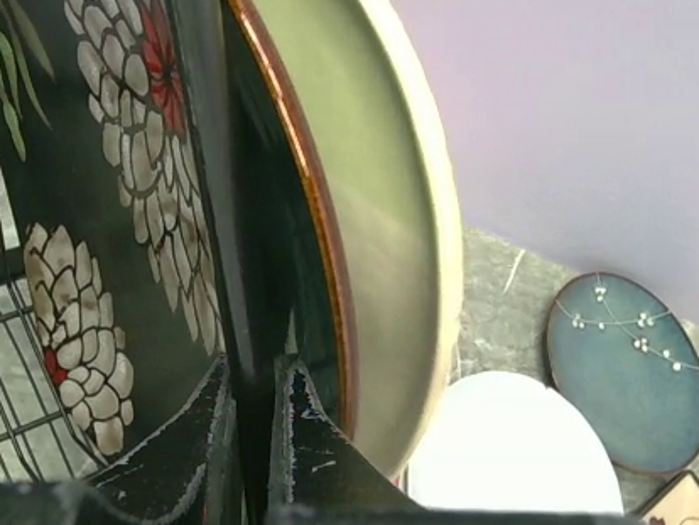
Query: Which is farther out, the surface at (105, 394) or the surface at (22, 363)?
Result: surface at (22, 363)
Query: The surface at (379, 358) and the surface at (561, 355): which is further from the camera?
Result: surface at (561, 355)
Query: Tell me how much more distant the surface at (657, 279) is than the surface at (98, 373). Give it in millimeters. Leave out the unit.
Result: 512
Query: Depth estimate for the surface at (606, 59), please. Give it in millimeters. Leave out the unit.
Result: 521
